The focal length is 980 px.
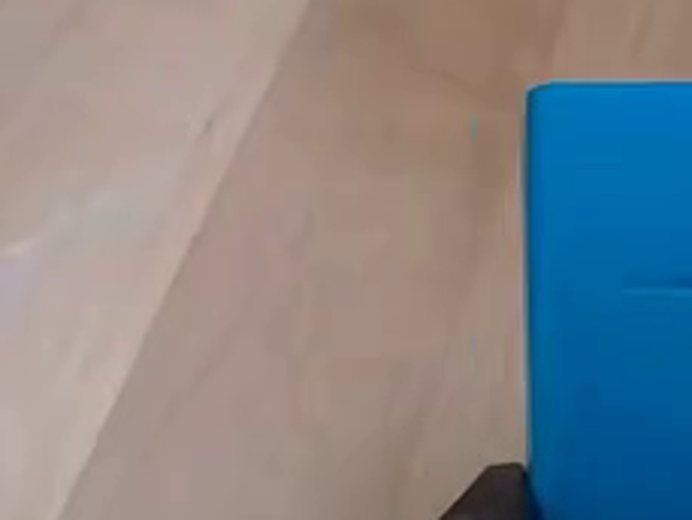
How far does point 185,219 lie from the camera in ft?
0.571

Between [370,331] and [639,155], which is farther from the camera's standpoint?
[370,331]

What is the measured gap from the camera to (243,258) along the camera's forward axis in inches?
6.79

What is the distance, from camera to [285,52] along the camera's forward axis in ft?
0.628

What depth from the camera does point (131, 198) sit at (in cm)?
17.5

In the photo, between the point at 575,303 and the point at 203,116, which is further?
the point at 203,116

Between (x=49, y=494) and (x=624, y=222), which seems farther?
(x=49, y=494)

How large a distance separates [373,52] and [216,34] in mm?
29

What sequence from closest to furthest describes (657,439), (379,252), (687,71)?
(657,439), (379,252), (687,71)

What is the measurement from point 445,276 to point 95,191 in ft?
0.197

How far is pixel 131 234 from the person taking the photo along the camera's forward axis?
17.2 centimetres

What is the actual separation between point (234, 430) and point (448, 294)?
0.145 feet

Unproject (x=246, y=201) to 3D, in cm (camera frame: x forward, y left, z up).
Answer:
(17.7, 1.6, 1.0)

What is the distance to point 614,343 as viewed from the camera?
0.299ft

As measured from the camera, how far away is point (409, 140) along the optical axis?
18.7 centimetres

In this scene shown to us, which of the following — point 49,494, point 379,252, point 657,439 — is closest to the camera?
point 657,439

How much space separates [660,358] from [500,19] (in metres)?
0.126

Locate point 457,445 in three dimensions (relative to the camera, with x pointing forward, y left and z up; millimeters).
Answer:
(163, -19, -31)

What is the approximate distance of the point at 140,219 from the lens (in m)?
0.173

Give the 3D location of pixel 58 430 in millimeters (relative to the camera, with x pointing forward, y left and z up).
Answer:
(157, 42, -26)

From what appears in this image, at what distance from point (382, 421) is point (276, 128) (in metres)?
0.057

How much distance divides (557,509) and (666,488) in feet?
0.035

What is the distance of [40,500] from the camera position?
15.2 cm
